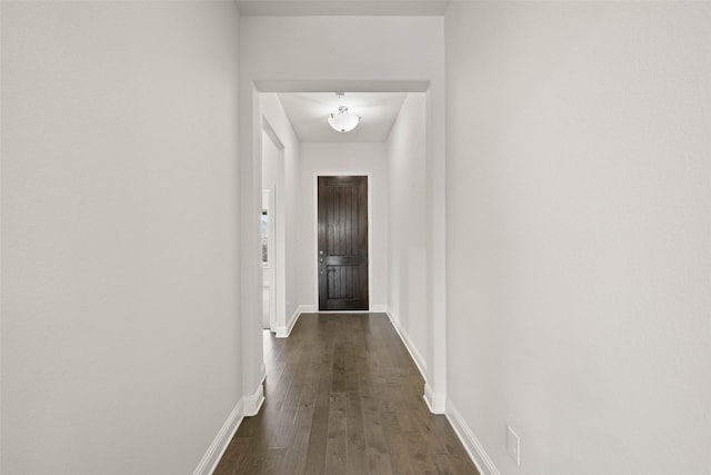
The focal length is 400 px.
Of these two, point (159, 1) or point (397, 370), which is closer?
point (159, 1)

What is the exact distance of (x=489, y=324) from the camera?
201 cm

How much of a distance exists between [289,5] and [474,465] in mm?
3025

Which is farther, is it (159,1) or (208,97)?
(208,97)

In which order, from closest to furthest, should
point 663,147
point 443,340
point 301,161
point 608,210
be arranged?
point 663,147, point 608,210, point 443,340, point 301,161

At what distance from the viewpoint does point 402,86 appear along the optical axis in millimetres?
2912

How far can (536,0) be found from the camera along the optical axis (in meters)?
1.51

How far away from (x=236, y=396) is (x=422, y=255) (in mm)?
2018

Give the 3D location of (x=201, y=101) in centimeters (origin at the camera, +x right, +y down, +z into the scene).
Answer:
(-78, -69, 204)

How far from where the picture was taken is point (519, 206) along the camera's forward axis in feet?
5.50

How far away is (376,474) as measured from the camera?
2109 millimetres

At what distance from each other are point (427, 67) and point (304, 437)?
2.60 meters

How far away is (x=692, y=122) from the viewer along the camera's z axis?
2.85ft

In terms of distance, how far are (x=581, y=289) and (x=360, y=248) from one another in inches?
214

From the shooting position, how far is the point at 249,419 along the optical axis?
2750mm

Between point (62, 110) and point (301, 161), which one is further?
point (301, 161)

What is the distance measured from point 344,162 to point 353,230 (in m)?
1.12

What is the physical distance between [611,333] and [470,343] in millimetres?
1238

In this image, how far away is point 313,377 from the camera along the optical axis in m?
3.56

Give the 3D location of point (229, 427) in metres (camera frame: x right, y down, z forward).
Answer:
(-0.77, 1.17, 2.46)

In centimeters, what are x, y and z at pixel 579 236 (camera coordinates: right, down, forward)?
(70, 0, 125)

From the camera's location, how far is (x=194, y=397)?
1929 millimetres

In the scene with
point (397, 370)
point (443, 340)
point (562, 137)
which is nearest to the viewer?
point (562, 137)
